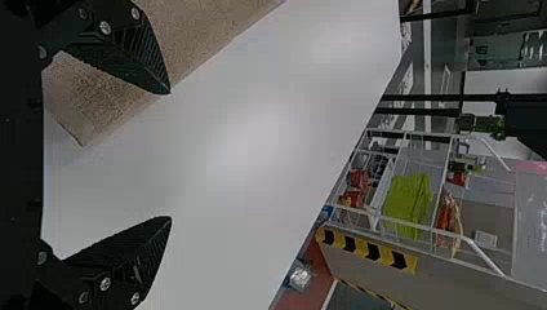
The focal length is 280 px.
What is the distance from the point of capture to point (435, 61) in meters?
5.868

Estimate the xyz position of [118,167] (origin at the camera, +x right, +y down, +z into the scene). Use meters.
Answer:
(-0.155, 0.013, 0.269)

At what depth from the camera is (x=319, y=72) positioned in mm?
551

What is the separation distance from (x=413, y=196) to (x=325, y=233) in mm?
970

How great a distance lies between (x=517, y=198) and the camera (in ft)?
5.163

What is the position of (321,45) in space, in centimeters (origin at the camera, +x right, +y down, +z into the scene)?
(8.7, -21.2, 54.8)

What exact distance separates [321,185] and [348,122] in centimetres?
18.4

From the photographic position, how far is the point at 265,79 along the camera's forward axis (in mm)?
426

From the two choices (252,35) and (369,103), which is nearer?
(252,35)

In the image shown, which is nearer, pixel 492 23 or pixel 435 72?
pixel 435 72

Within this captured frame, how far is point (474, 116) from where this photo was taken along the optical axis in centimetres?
878.5

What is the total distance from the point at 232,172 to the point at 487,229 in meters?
2.255

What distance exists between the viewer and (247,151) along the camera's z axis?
1.352 feet

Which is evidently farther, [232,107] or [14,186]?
[232,107]

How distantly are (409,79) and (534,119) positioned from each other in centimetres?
282.6

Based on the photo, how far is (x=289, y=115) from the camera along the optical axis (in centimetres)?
48.6

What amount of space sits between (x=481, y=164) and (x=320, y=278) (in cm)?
167.3

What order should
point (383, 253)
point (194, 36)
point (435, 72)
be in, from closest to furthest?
1. point (194, 36)
2. point (383, 253)
3. point (435, 72)

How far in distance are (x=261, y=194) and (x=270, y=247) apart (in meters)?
0.103

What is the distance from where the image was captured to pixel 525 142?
1790mm

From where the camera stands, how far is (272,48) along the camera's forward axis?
43.3cm

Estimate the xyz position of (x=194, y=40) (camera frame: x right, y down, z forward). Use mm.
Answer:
(-94, -127, 313)

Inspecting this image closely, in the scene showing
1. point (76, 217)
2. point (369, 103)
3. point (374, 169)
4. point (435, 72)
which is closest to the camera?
point (76, 217)
